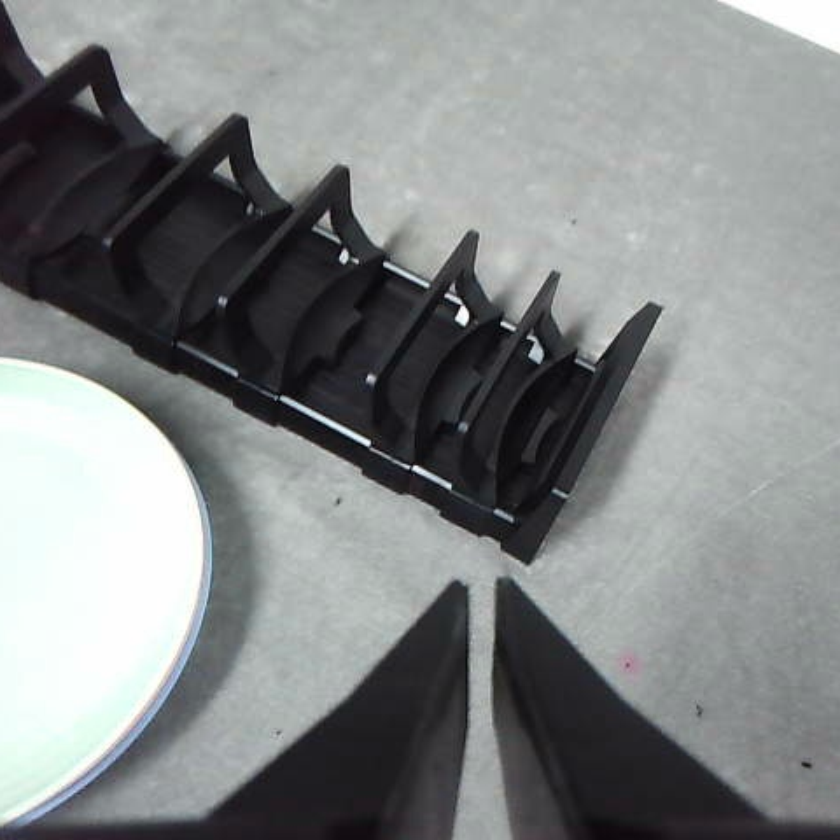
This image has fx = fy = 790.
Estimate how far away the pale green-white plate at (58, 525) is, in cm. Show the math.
True span ≈ 18.1 cm
Opposite edges: (57, 370), (57, 802)
Span in the image = 802 - 370 = 432 px
Distance from the camera = focal length * true span / span in the image = 790 * 18.1 / 432 = 33.1 cm
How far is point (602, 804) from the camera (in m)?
0.067
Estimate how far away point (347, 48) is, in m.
0.553
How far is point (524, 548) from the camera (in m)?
0.374
